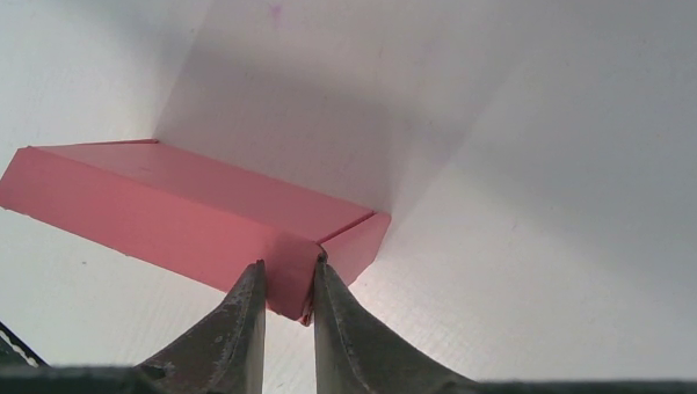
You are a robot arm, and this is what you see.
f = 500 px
The camera is separated from the surface at column 171, row 179 by 18.0 cm.
From the viewpoint of this photo, the surface at column 616, row 195 is 19.7 cm away.
The offset in depth of the surface at column 212, row 166 relative to the surface at column 597, row 70 is 3.2 cm.
